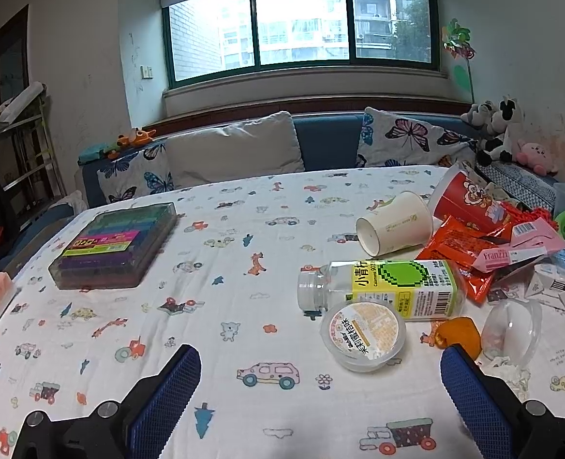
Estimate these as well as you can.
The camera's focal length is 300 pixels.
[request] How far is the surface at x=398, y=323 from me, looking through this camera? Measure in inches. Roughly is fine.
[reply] roughly 9 in
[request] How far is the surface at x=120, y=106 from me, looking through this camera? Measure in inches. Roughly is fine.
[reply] roughly 56 in
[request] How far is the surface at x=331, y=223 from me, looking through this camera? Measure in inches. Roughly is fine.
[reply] roughly 18 in
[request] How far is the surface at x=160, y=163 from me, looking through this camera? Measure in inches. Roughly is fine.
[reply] roughly 51 in
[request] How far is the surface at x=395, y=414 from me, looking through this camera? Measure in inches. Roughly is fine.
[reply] roughly 7 in
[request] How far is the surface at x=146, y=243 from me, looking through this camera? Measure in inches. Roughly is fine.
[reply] roughly 17 in
